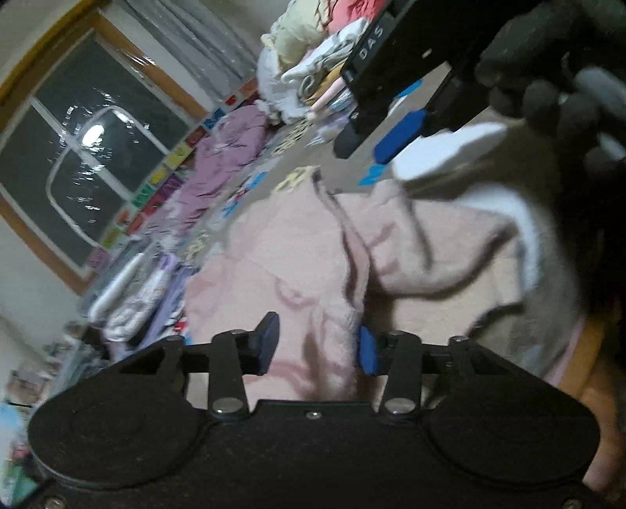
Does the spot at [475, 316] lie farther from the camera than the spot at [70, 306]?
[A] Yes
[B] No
[B]
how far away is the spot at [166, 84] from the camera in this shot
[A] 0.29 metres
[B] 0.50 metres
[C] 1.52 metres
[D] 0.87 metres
[C]
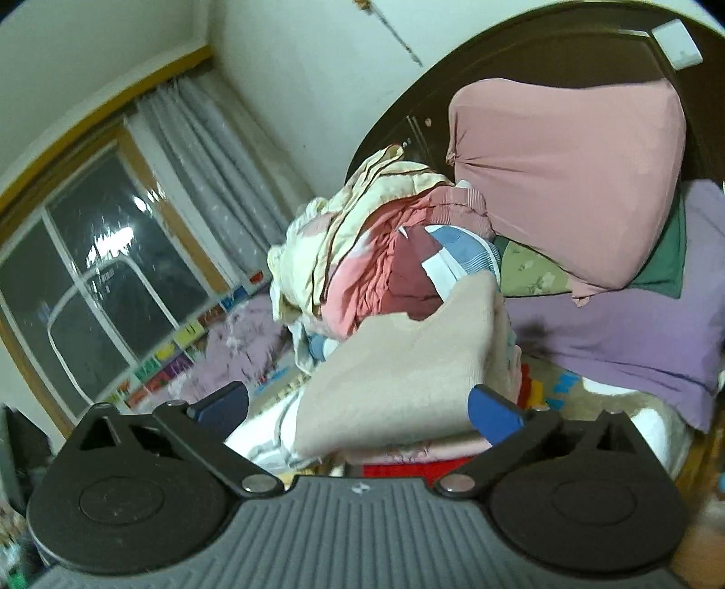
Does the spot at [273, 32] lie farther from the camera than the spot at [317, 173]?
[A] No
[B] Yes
[A]
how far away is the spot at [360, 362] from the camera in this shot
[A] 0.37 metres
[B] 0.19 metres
[A]
